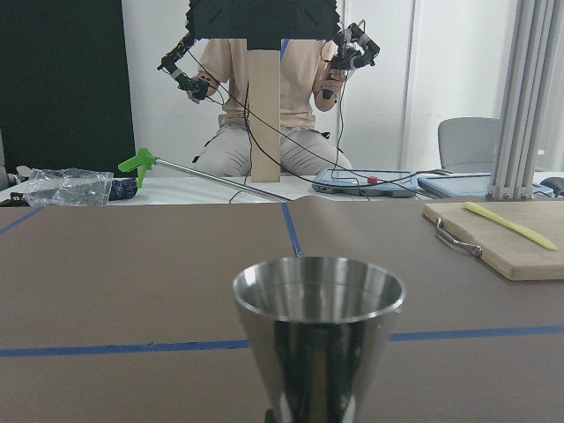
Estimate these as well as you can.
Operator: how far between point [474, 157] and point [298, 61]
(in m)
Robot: 1.19 meters
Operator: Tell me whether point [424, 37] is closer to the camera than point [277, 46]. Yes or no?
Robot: no
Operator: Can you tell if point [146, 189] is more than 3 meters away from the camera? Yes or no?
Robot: no
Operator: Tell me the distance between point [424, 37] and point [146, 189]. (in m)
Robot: 2.05 meters
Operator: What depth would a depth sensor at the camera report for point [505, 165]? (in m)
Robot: 0.69 meters
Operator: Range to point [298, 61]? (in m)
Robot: 1.68 meters
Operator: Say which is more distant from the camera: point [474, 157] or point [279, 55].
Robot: point [474, 157]
